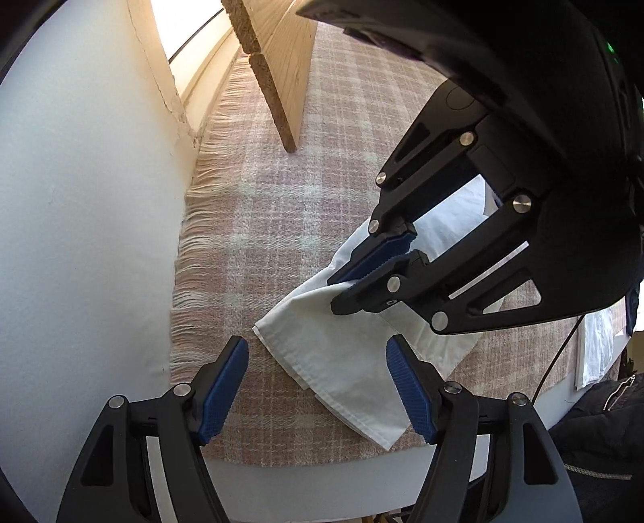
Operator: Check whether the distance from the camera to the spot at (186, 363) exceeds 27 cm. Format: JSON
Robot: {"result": false}
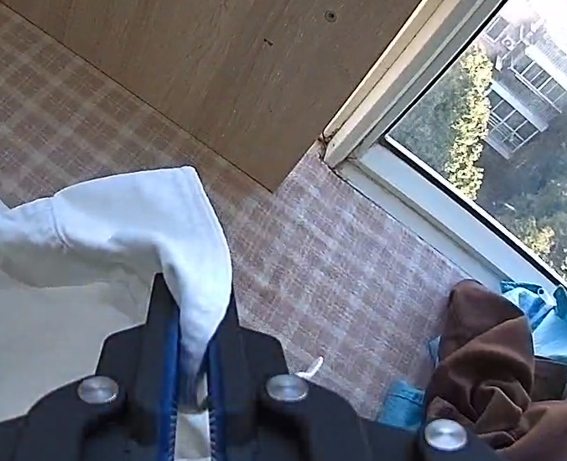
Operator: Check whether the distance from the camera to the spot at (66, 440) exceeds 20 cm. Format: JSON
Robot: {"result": false}
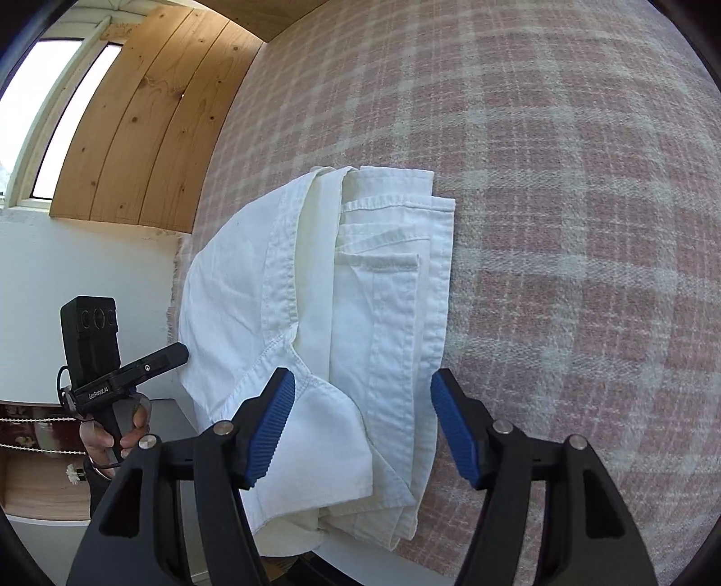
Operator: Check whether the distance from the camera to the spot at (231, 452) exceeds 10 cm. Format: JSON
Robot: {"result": false}
